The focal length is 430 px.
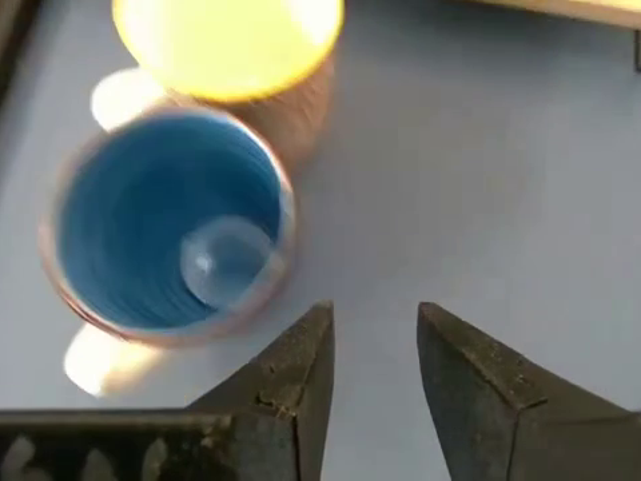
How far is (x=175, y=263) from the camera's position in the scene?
21.9cm

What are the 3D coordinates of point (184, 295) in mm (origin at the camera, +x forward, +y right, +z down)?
(216, -67, 27)

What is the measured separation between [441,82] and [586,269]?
0.143 m

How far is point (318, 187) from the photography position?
25.8cm

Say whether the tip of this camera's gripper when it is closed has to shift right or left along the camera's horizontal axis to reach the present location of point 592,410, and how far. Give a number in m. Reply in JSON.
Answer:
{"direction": "right", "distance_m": 0.021}

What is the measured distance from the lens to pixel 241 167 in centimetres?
17.9

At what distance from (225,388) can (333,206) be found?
196 millimetres

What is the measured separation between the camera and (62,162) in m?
0.266

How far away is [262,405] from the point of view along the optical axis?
0.192ft

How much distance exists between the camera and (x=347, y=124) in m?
0.267

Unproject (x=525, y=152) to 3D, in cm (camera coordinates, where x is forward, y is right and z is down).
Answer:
(26.0, 12.6, -5.4)

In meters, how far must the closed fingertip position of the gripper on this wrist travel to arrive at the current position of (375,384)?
0.136

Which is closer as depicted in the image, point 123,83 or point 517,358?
point 517,358

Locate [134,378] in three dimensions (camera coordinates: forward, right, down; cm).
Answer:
(23.5, -10.0, 7.5)

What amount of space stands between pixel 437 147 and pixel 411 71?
0.054 m

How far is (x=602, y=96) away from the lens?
0.268 meters

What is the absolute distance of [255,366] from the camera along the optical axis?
0.234ft

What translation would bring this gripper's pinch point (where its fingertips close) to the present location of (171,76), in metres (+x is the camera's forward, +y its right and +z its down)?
(0.045, -0.067, -0.078)

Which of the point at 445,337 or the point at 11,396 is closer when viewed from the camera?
the point at 445,337

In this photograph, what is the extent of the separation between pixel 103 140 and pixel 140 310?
0.062m

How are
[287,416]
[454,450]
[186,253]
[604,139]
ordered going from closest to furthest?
[287,416] → [454,450] → [186,253] → [604,139]

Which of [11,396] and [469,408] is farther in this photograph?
[11,396]

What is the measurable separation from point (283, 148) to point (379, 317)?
105 millimetres

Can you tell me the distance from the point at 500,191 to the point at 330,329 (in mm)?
201

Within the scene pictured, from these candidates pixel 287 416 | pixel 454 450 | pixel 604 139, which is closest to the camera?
pixel 287 416

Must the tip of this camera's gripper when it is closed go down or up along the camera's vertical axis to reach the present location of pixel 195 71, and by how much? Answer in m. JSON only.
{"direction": "up", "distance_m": 0.080}

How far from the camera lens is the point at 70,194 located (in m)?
0.148
